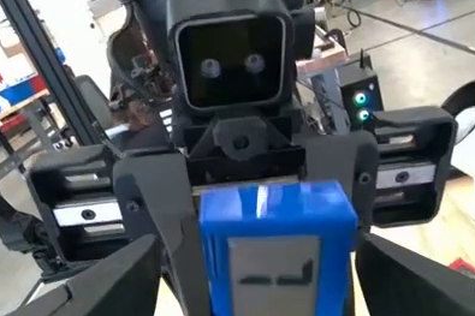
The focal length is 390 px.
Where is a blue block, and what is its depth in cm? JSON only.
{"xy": [278, 227], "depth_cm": 8.5}
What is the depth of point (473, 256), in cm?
51.0
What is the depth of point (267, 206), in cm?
8.7
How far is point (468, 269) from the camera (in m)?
0.483
